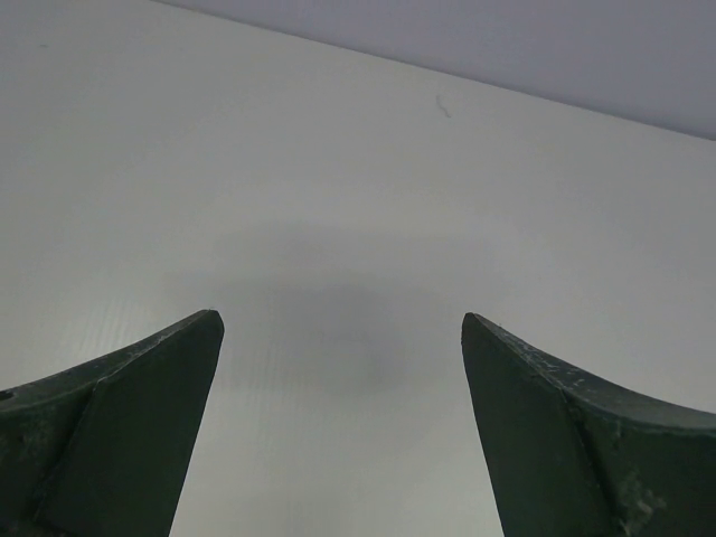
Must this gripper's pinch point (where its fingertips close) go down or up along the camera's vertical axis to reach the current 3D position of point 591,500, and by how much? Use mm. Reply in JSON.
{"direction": "down", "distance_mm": 18}

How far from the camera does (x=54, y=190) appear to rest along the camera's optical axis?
327 mm

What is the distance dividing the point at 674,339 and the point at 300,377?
365mm

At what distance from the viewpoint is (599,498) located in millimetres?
67

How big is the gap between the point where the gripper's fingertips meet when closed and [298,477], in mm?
179

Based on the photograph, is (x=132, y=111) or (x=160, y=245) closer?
(x=160, y=245)

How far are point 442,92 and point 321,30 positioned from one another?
0.494 feet

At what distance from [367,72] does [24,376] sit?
417 millimetres

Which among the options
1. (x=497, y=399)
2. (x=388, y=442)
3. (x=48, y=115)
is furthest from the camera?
(x=48, y=115)

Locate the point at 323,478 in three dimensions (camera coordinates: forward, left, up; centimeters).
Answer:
(28.5, 2.1, -13.5)

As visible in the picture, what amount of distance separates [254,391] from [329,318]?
0.078m

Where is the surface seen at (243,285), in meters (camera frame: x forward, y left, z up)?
(0.332, 0.086, -0.011)

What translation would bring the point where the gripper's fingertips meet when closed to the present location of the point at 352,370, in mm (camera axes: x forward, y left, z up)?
(174, 4, -55)

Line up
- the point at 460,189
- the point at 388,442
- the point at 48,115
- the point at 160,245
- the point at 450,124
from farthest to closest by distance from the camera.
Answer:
the point at 450,124 → the point at 460,189 → the point at 48,115 → the point at 160,245 → the point at 388,442

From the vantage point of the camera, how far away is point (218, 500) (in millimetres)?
265

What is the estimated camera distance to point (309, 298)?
0.341 meters

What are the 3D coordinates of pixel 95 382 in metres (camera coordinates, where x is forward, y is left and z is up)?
(0.085, 0.051, -0.022)

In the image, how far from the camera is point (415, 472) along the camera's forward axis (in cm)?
30.2

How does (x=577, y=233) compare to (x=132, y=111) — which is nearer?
(x=132, y=111)

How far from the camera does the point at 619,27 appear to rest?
466 millimetres

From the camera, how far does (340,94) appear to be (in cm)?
45.4

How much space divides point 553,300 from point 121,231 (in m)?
0.372

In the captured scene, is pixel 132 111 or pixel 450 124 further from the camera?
pixel 450 124

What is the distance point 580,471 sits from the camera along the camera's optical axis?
71mm

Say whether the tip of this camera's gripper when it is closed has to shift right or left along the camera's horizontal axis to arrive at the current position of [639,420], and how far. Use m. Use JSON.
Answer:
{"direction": "right", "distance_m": 0.039}

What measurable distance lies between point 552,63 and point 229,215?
1.359 feet

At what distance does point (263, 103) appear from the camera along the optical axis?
1.382ft
